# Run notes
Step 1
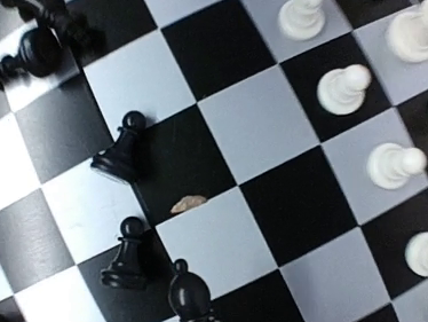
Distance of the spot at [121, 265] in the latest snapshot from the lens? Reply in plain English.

It's about 12.6 centimeters away.

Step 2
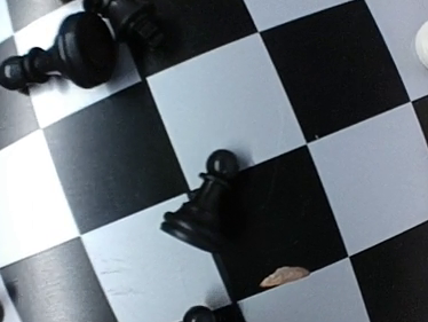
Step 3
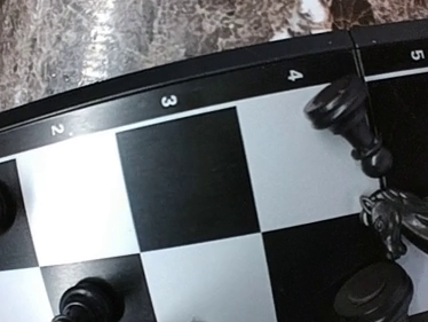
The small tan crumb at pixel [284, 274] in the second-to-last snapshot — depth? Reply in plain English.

The camera is 9.8 centimeters from the small tan crumb at pixel [284, 274] in the second-to-last snapshot.

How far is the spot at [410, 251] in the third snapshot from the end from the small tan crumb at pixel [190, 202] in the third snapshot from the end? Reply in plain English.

It comes to 8.0 centimeters.

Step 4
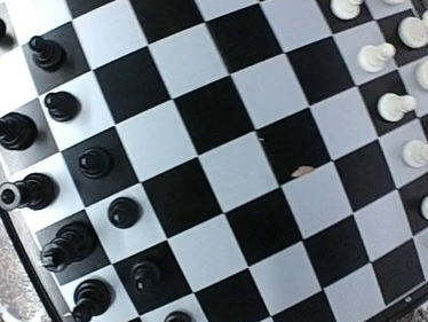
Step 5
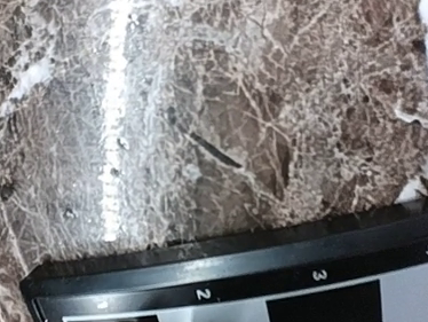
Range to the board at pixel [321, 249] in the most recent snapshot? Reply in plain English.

Close to 9.7 centimeters.

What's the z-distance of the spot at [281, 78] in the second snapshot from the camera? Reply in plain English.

Its depth is about 9.8 centimeters.

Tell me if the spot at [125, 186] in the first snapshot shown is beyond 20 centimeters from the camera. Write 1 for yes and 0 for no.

0

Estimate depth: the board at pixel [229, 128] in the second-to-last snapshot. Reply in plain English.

It's about 19.9 centimeters away.

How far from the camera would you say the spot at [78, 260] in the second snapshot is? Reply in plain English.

10.1 centimeters, roughly.

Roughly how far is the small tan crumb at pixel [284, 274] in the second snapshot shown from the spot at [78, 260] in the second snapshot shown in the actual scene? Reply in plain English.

roughly 5.6 centimeters

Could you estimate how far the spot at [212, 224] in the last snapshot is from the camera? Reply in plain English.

Depth: 11.6 centimeters.

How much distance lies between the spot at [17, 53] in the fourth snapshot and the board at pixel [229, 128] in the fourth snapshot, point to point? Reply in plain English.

That's roughly 12.1 centimeters.

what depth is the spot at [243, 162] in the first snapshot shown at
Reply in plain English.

It's 13.2 centimeters away.

